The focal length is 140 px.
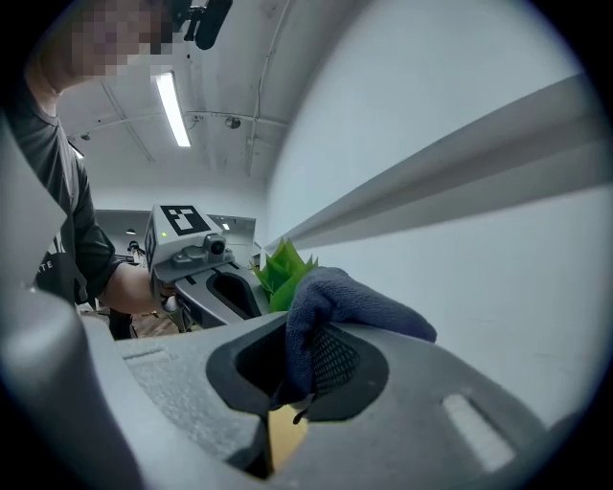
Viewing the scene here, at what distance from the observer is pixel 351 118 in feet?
1.62

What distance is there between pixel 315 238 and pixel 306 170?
501 millimetres

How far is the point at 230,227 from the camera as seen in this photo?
5.27 metres

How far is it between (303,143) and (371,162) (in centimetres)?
86.6

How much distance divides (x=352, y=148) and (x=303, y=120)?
3.199ft

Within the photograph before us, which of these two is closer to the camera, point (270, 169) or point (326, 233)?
point (326, 233)

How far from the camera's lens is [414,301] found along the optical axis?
1.333 feet

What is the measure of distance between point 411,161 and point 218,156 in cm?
314.7

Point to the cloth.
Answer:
[329,299]

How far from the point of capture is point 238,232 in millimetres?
5361

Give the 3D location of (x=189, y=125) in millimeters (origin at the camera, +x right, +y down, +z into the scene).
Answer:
(-1673, -1703, 1430)

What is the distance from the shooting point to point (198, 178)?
2455 millimetres

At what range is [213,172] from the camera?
257.9cm

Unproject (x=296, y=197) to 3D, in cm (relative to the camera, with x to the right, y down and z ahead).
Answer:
(-5.7, -34.8, 110.2)

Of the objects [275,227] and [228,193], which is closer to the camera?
[275,227]

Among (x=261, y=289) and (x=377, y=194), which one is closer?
(x=261, y=289)

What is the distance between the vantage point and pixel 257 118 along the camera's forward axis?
1.48 meters

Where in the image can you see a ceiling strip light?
(174, 109)

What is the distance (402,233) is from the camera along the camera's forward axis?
0.47 meters
